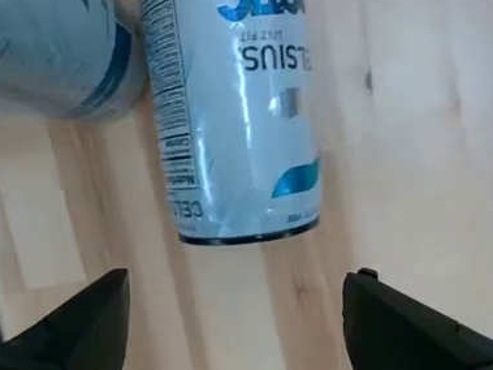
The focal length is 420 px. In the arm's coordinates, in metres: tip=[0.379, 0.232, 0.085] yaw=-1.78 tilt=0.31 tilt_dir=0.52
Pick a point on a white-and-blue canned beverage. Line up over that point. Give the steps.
White-and-blue canned beverage: pixel (228, 54)
Where the gripper would land: (264, 238)
Offset right in the image ≈ -0.008 m
Offset up in the image ≈ 0.066 m
Image right, in the arm's axes = (cos(yaw), sin(yaw)) = (cos(-1.78), sin(-1.78)) = (-0.208, -0.978)
Image up, in the arm's axes = (-sin(yaw), cos(yaw)) = (0.978, -0.208)
Move = offset right × image right + offset up × image up = -0.008 × (-0.208, -0.978) + 0.066 × (0.978, -0.208) = (0.066, -0.006) m
Goal = tip + move = (0.379, 0.232) + (0.066, -0.006) = (0.445, 0.226) m
Distance to move = √(0.066² + (-0.006)²) = 0.066 m
Lined up to begin with (within 0.02 m)? 0.066 ≥ 0.02, so no
